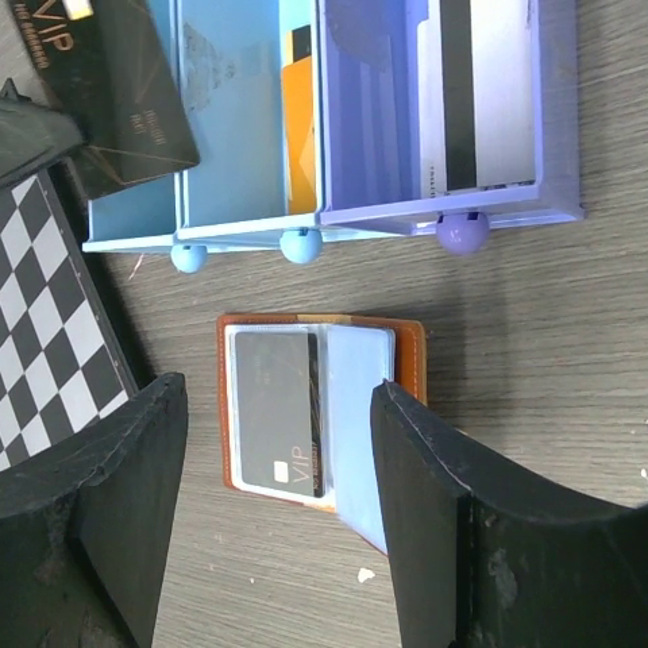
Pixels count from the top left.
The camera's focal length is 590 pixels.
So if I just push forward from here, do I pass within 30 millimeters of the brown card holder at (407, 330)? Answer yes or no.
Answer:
No.
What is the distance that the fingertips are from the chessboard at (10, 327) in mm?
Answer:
Approximately 387 millimeters.
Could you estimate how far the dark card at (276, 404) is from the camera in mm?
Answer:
Approximately 311 millimeters.
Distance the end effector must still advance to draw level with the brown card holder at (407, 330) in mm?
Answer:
Approximately 64 millimeters.
